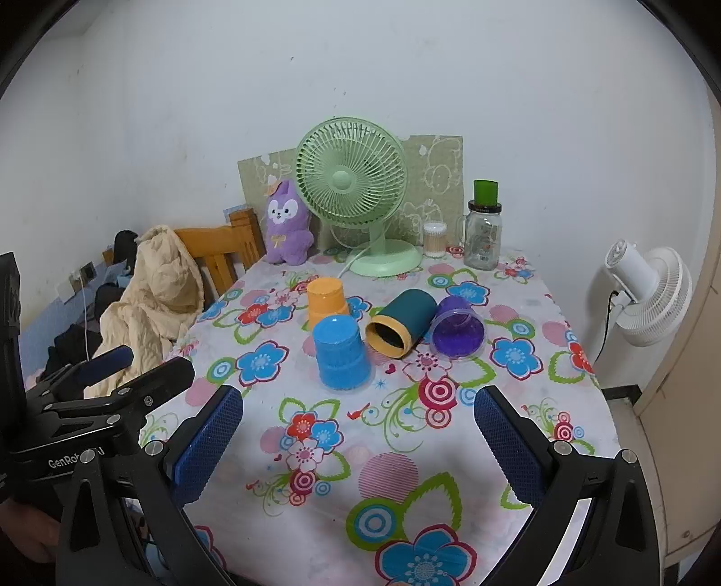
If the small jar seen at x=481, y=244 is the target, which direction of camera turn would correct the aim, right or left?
Right.
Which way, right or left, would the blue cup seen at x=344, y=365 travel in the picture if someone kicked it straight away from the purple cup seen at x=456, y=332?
Left.
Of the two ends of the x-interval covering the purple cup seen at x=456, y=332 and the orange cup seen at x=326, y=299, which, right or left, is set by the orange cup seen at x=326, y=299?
Left.
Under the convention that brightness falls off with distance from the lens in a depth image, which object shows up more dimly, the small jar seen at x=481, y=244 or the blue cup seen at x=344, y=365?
The small jar.
